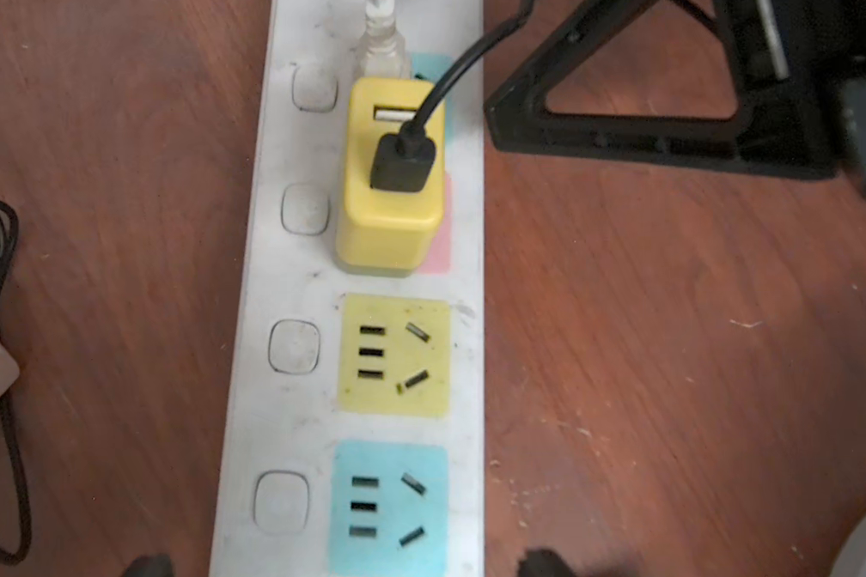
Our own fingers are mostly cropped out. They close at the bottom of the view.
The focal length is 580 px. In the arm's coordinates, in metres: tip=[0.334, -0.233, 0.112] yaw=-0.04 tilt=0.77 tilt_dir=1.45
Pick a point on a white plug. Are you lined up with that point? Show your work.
White plug: at (381, 36)
Where the gripper would land, going straight down: (336, 498)
Error right in the picture ≈ 0.011 m
Error up in the picture ≈ 0.124 m
Picture right, in the arm's axes = (cos(yaw), sin(yaw)) = (cos(-0.04), sin(-0.04)) = (0.999, -0.040)
Picture up, in the arm's axes = (-sin(yaw), cos(yaw)) = (0.040, 0.999)
Move = error right × picture right + error up × picture up = 0.011 × (0.999, -0.040) + 0.124 × (0.040, 0.999) = (0.016, 0.123) m
Goal = tip + move = (0.334, -0.233) + (0.016, 0.123) = (0.350, -0.110) m
Length of the move = √(0.016² + 0.123²) = 0.124 m
Lined up (within 0.02 m)? 0.124 ≥ 0.02, so no
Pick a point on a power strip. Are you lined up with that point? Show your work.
Power strip: at (293, 420)
Where the gripper would land, going straight down: (336, 498)
Error right in the picture ≈ -0.013 m
Error up in the picture ≈ 0.021 m
Picture right, in the arm's axes = (cos(yaw), sin(yaw)) = (cos(-0.04), sin(-0.04)) = (0.999, -0.040)
Picture up, in the arm's axes = (-sin(yaw), cos(yaw)) = (0.040, 0.999)
Move = error right × picture right + error up × picture up = -0.013 × (0.999, -0.040) + 0.021 × (0.040, 0.999) = (-0.012, 0.021) m
Goal = tip + move = (0.334, -0.233) + (-0.012, 0.021) = (0.322, -0.212) m
Length of the move = √((-0.012)² + 0.021²) = 0.024 m
Lined up (within 0.02 m)? 0.024 ≥ 0.02, so no
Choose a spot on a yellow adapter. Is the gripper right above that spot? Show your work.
Yellow adapter: at (390, 196)
Where the gripper would land, going straight down: (336, 498)
Error right in the picture ≈ 0.012 m
Error up in the picture ≈ 0.075 m
Picture right, in the arm's axes = (cos(yaw), sin(yaw)) = (cos(-0.04), sin(-0.04)) = (0.999, -0.040)
Picture up, in the arm's axes = (-sin(yaw), cos(yaw)) = (0.040, 0.999)
Move = error right × picture right + error up × picture up = 0.012 × (0.999, -0.040) + 0.075 × (0.040, 0.999) = (0.015, 0.074) m
Goal = tip + move = (0.334, -0.233) + (0.015, 0.074) = (0.349, -0.159) m
Length of the move = √(0.015² + 0.074²) = 0.076 m
Lined up (within 0.02 m)? 0.076 ≥ 0.02, so no
